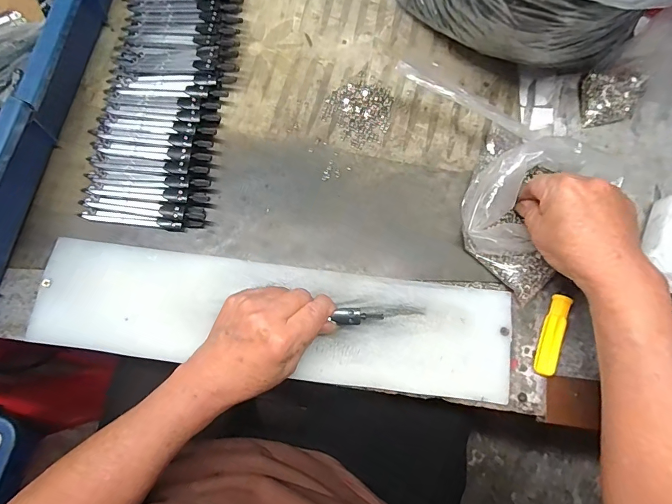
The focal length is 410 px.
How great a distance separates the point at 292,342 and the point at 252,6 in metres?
0.362

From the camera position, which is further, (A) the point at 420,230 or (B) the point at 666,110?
(B) the point at 666,110

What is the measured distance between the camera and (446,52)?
436 mm

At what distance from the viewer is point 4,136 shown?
11.75 inches

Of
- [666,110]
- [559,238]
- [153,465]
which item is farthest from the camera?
[666,110]

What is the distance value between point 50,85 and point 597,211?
44.6 cm

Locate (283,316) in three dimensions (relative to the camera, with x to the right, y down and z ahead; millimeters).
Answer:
(-39, 47, 295)

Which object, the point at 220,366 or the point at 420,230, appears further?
the point at 420,230

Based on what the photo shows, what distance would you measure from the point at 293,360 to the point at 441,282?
0.497 ft

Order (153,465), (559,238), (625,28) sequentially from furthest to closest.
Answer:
(625,28)
(559,238)
(153,465)

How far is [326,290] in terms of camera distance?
1.160 feet

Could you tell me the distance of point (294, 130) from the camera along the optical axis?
406 millimetres

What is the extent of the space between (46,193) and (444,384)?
0.397 meters

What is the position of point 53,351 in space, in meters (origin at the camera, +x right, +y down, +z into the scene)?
(-0.467, 0.165, 0.640)

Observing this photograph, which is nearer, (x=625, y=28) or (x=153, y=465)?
(x=153, y=465)

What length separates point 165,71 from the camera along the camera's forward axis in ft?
1.270

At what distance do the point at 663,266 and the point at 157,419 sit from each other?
0.419 m

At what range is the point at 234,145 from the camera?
392 mm

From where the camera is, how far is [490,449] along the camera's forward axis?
0.939 metres

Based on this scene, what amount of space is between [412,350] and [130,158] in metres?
0.307

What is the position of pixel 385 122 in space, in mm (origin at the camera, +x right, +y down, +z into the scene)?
(47, -128, 411)

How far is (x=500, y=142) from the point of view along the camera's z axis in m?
0.396

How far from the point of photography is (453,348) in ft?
1.156
